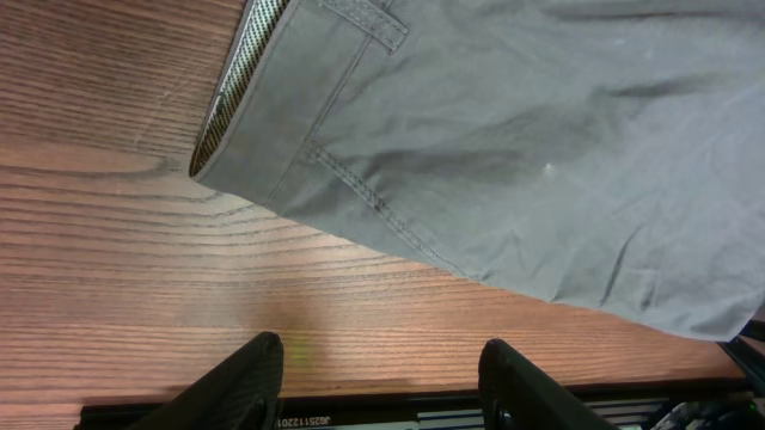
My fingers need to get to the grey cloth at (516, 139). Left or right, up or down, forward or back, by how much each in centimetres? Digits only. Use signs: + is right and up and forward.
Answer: (+7.6, +1.4, +14.7)
